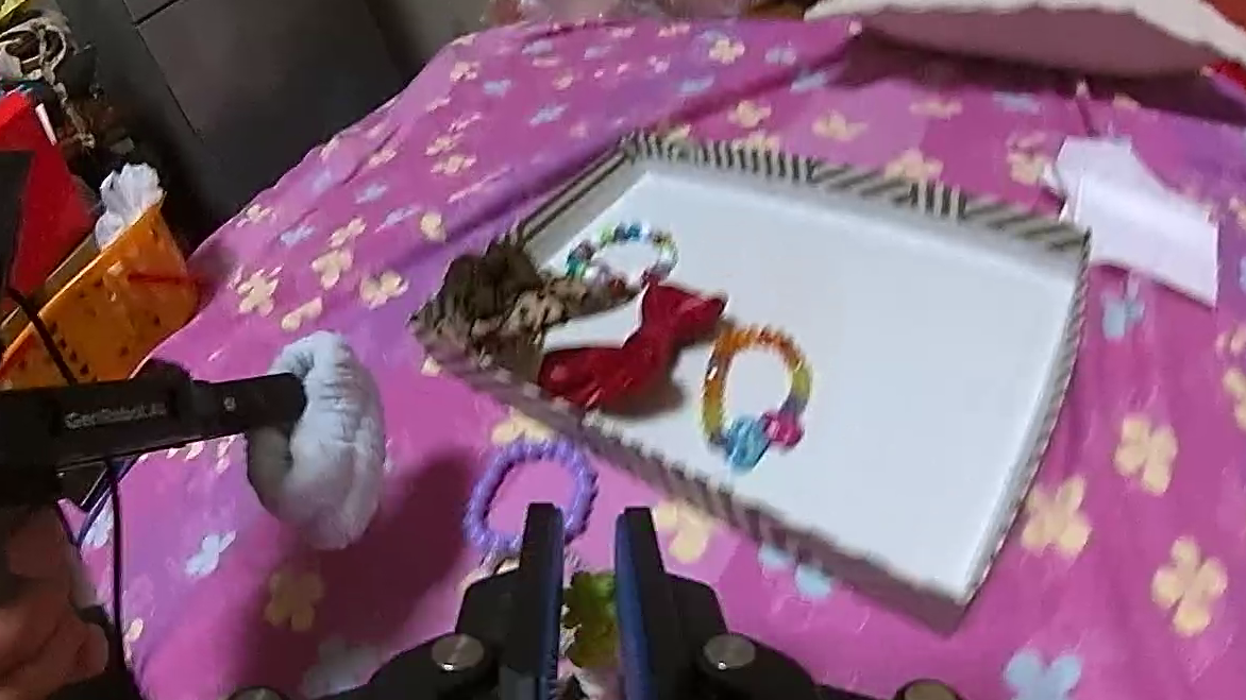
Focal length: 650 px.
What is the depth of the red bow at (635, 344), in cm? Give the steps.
Real size ≈ 9.3 cm
Opposite edges: (558, 397), (708, 296)
Size in pixels = sqrt((708 - 558)^2 + (397 - 296)^2) = 181 px
Depth = focal length * real size / size in pixels = 650 * 9.3 / 181 = 33.4 cm
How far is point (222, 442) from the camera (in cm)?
41.6
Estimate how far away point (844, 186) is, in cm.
36.7
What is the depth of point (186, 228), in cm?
135.1
